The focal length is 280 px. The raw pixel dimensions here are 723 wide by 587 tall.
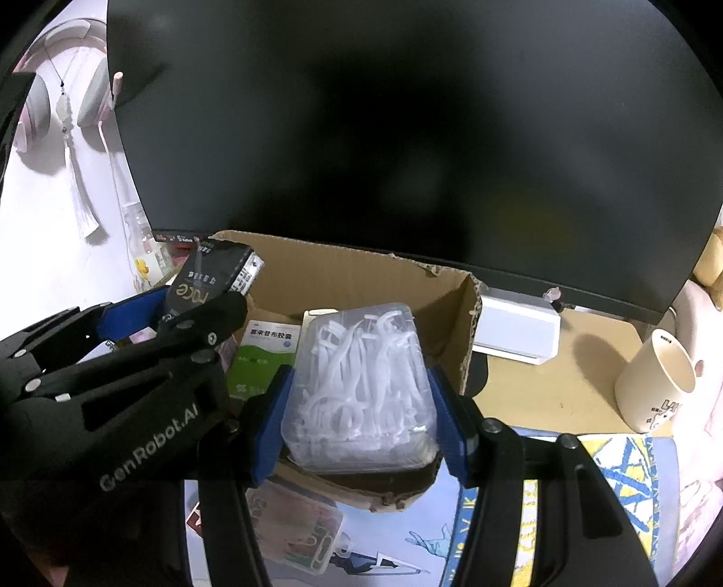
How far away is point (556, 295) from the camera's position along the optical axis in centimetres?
19.2

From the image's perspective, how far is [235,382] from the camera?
0.179 meters

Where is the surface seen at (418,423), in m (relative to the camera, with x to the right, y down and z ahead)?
(0.019, 0.041, 0.084)

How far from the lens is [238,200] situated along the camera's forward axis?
21.5 cm

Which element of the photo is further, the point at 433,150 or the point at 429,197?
the point at 429,197

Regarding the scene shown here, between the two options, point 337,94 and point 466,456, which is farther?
point 337,94

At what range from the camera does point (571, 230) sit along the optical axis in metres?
0.154

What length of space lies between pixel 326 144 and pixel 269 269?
0.130 m

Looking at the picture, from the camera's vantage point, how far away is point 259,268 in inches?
5.52

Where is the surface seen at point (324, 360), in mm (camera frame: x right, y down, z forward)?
(-15, 27, 120)

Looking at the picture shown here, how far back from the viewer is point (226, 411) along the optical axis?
67mm

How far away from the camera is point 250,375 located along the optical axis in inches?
7.24

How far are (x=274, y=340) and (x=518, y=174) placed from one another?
0.696 ft

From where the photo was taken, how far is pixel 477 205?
16.8 centimetres

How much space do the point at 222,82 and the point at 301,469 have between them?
0.797ft

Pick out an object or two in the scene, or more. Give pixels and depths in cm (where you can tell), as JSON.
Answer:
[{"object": "green packet", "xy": [266, 357], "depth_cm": 19.7}, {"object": "cream cup", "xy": [655, 379]}]

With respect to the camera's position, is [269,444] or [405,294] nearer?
[269,444]

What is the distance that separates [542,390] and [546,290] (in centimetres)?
10.9
